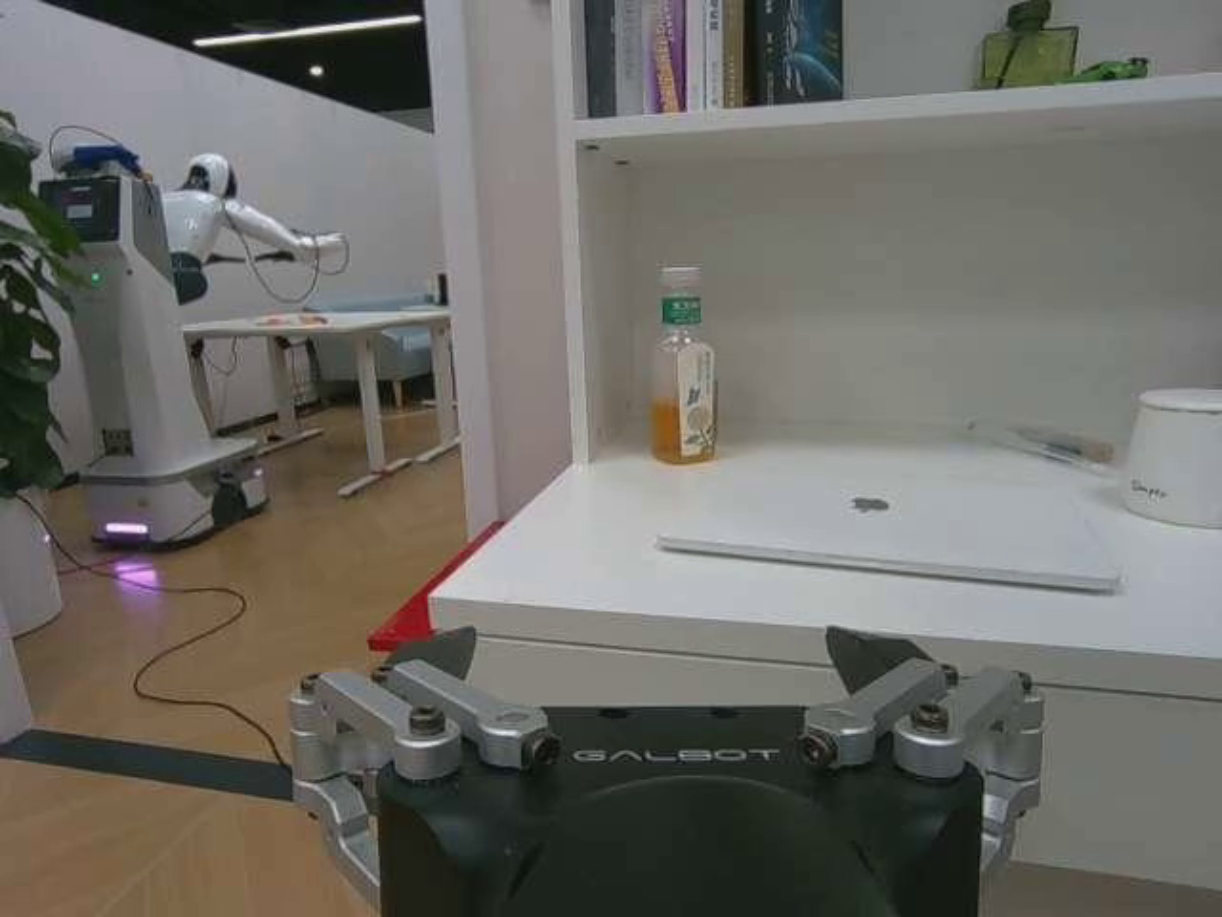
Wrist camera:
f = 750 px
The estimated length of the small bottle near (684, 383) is 18.6 centimeters.
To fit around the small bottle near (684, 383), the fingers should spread 5.7 centimeters.
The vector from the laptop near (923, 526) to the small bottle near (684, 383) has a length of 27.5 centimeters.
